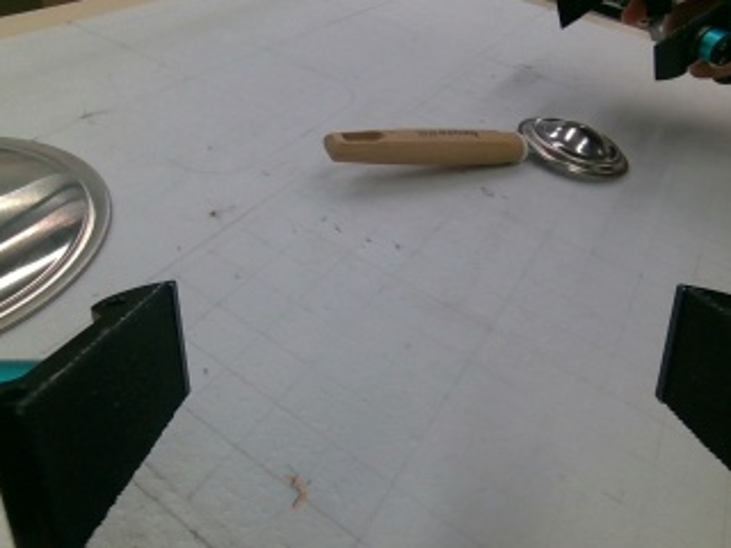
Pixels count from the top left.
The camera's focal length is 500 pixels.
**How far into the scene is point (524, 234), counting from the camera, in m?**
~0.255m.

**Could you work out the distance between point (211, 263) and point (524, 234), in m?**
~0.155m.

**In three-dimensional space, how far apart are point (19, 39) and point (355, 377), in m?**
~0.352m.

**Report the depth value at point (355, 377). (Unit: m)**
~0.183m.

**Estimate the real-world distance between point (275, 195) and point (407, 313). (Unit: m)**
~0.097m.

